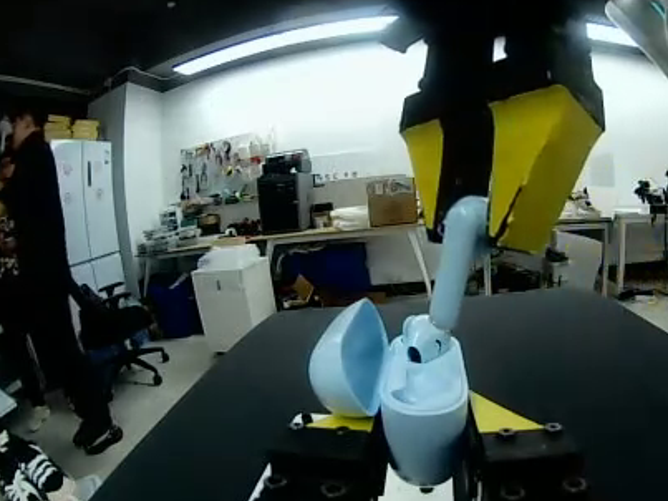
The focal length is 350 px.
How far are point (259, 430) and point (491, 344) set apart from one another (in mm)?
330

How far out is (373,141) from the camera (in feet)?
9.93

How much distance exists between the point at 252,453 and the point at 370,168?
2.94m

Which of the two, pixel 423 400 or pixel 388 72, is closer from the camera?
pixel 423 400

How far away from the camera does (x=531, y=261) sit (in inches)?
106.16

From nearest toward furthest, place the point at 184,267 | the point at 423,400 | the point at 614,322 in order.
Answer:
1. the point at 423,400
2. the point at 614,322
3. the point at 184,267

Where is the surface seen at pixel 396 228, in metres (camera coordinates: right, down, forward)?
(0.440, -0.158, 2.433)

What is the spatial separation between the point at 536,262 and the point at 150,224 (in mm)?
3899

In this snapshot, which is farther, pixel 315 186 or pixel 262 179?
pixel 315 186

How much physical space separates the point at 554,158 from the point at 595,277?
2.85 metres

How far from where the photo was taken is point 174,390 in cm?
194.6

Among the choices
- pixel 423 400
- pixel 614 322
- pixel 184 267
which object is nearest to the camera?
pixel 423 400

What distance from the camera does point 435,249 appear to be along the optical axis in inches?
119.01

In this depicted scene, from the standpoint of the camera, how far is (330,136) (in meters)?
3.13

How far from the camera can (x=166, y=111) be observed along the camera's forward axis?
361.9 centimetres

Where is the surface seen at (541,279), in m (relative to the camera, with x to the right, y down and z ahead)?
(1.719, 0.241, 2.556)

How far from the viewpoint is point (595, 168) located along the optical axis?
217.6cm

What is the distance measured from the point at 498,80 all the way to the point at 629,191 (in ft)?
11.47

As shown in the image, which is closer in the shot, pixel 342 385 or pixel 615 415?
pixel 342 385

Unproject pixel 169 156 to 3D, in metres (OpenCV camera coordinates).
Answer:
(-1.956, -1.052, 3.644)

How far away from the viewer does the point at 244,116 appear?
10.967ft

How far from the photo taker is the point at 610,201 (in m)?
2.05

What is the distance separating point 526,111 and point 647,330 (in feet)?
1.71
